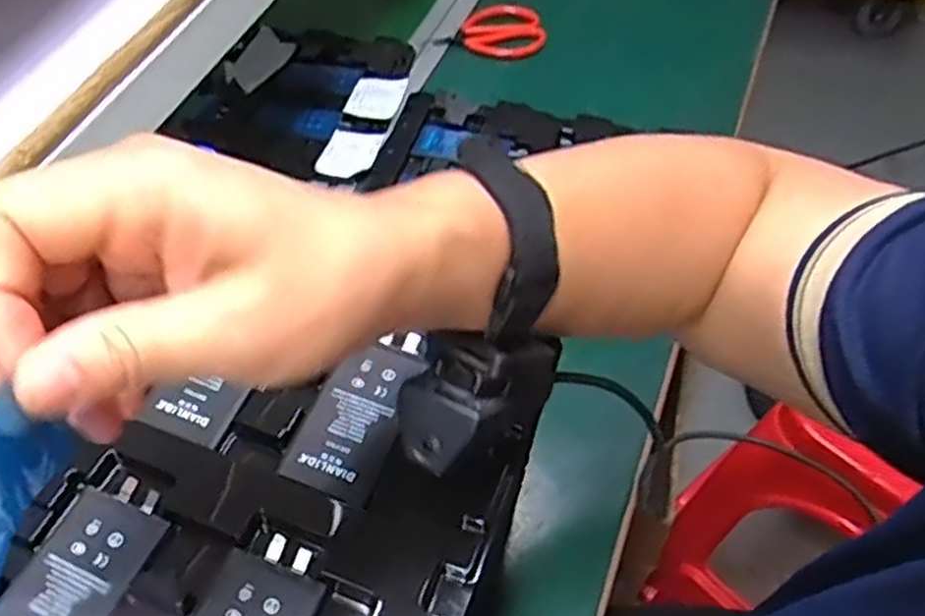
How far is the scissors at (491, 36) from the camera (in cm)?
82.5
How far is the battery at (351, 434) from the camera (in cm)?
35.9
